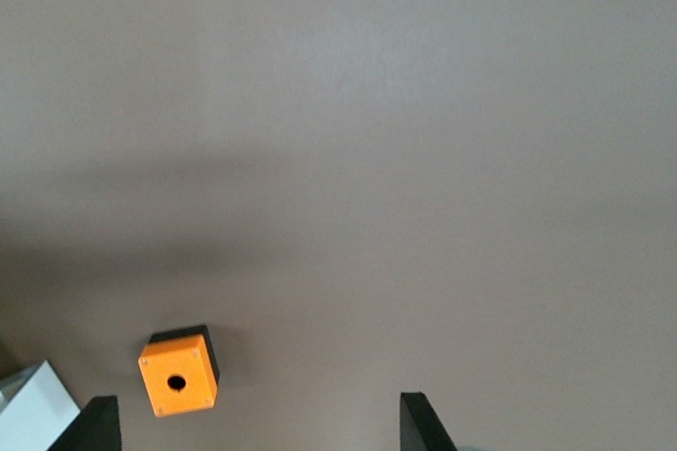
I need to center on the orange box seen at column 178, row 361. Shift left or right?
left
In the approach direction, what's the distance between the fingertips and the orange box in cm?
37.1
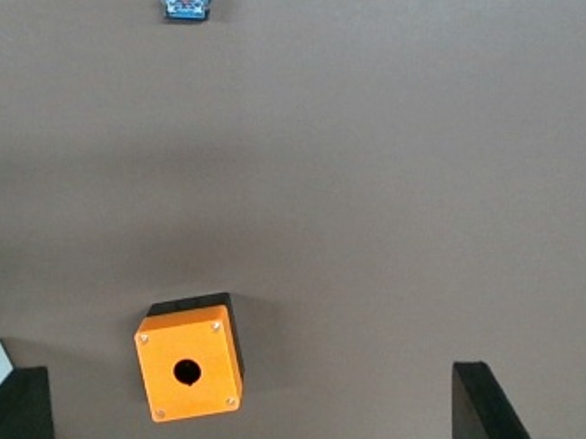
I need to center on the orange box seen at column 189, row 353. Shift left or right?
left
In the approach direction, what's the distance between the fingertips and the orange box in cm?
36.8
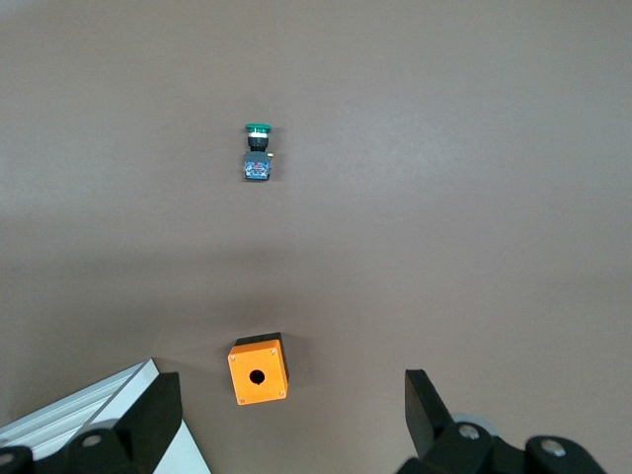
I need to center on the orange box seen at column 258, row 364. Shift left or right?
left
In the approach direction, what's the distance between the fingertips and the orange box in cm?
36.8
